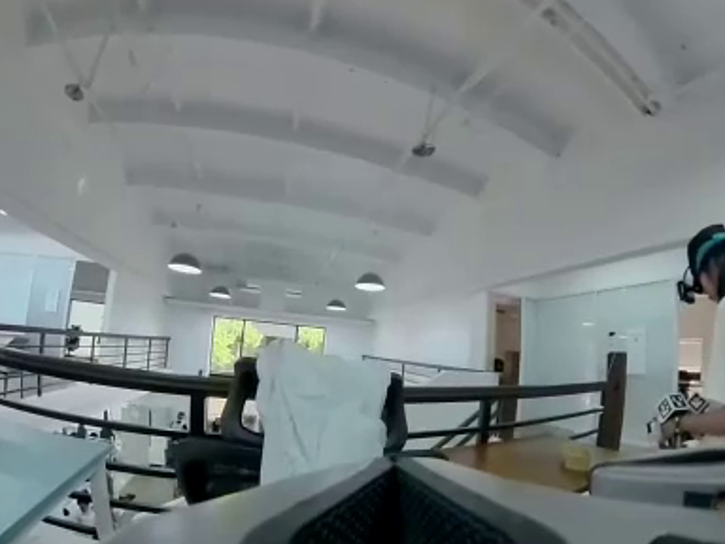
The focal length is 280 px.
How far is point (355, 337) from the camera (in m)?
7.006
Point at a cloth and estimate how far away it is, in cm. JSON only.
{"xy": [320, 403], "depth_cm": 35.0}
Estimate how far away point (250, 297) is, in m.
6.397
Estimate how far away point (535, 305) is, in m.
4.937
